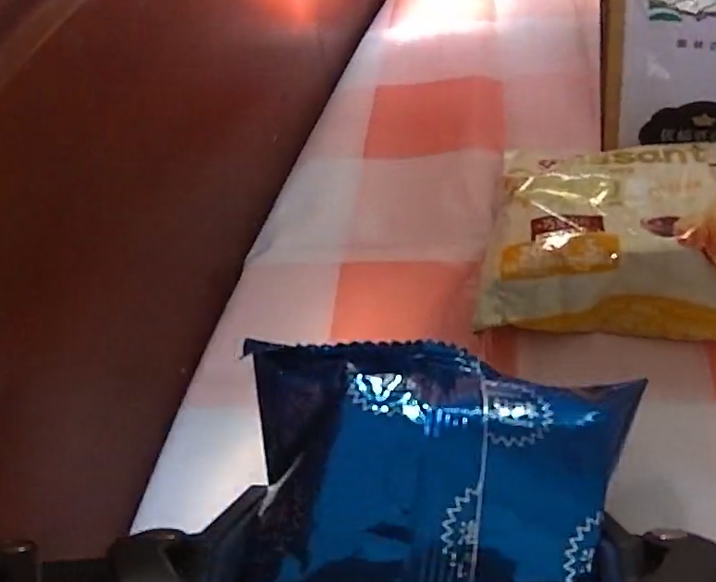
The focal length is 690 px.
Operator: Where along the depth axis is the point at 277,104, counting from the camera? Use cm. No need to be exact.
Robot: 26 cm
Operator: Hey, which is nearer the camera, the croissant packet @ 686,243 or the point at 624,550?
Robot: The point at 624,550
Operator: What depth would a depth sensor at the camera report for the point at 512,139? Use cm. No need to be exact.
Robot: 26 cm
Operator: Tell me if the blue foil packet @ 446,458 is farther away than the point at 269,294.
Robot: No
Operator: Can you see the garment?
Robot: No
